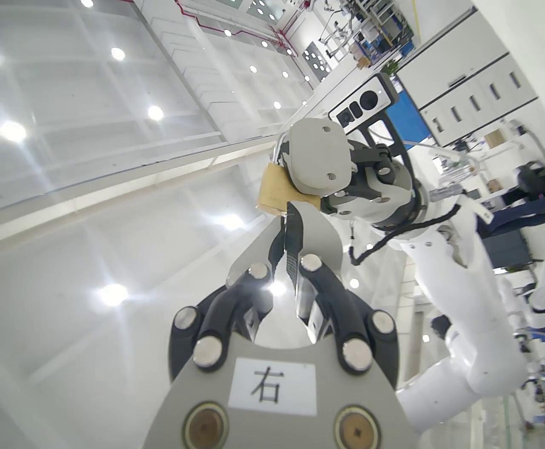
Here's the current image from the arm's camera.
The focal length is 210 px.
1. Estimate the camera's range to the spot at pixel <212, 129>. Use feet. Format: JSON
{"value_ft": 13.0}
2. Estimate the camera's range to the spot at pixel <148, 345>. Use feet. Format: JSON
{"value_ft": 8.5}
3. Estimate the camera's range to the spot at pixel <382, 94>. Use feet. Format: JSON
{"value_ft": 0.6}
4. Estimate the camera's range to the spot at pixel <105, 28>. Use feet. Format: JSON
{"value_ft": 10.6}
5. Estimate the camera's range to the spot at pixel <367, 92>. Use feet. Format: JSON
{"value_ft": 0.6}
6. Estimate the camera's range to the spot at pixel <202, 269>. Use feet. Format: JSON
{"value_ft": 10.6}
